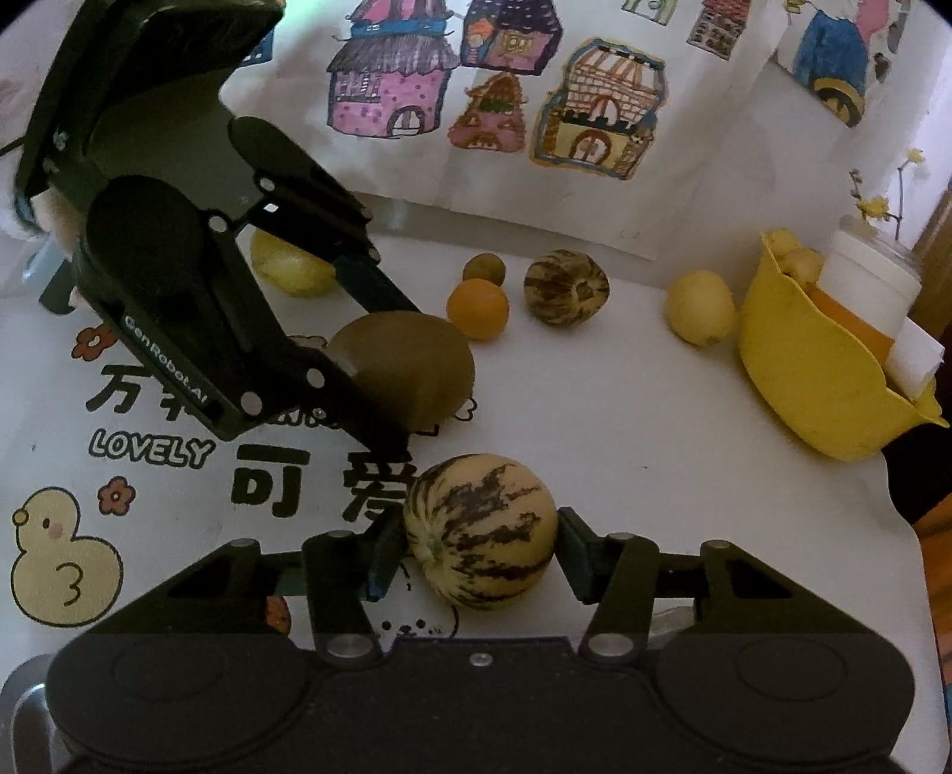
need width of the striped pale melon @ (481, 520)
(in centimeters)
4.3 cm.
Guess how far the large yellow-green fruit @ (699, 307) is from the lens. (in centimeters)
29.0 cm.
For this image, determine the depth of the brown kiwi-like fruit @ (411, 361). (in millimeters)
167 mm.
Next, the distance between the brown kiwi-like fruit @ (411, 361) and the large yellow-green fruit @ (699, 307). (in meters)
0.229 m.
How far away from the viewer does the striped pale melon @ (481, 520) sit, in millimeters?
117 mm.
